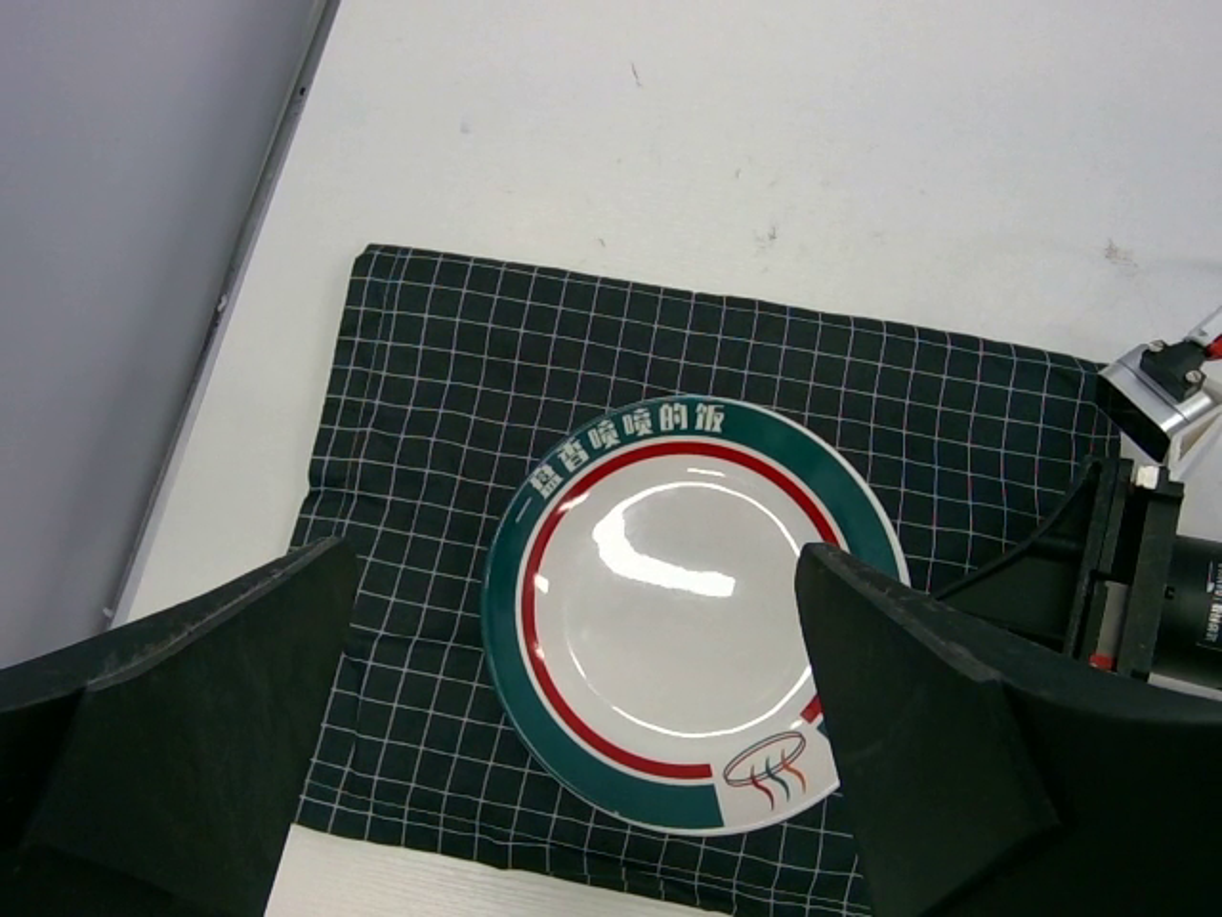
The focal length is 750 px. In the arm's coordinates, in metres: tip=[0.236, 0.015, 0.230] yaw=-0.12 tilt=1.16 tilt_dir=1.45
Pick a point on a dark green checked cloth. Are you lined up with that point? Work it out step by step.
Dark green checked cloth: at (472, 362)
Where the gripper would land if it went straight down: (594, 630)
Offset right in the picture ≈ -0.064 m
Offset up in the picture ≈ 0.136 m
Picture right, in the arm's axes = (cos(yaw), sin(yaw)) = (cos(-0.12), sin(-0.12)) = (0.993, -0.120)
Picture up, in the arm's axes = (-sin(yaw), cos(yaw)) = (0.120, 0.993)
Move = offset right × picture right + offset up × picture up = -0.064 × (0.993, -0.120) + 0.136 × (0.120, 0.993) = (-0.047, 0.143) m
Goal = tip + move = (0.236, 0.015) + (-0.047, 0.143) = (0.189, 0.158) m
Distance to move = √((-0.047)² + 0.143²) = 0.151 m
Lined up (within 0.02 m)? 0.151 ≥ 0.02, so no
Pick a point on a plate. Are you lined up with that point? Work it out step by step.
Plate: at (642, 631)
Where the gripper would land if it went straight down: (594, 630)
Offset right in the picture ≈ 0.023 m
Offset up in the picture ≈ 0.000 m
Picture right, in the arm's axes = (cos(yaw), sin(yaw)) = (cos(-0.12), sin(-0.12)) = (0.993, -0.120)
Picture up, in the arm's axes = (-sin(yaw), cos(yaw)) = (0.120, 0.993)
Move = offset right × picture right + offset up × picture up = 0.023 × (0.993, -0.120) + 0.000 × (0.120, 0.993) = (0.023, -0.003) m
Goal = tip + move = (0.236, 0.015) + (0.023, -0.003) = (0.259, 0.012) m
Distance to move = √(0.023² + (-0.003)²) = 0.023 m
Lined up (within 0.02 m)? 0.023 ≥ 0.02, so no
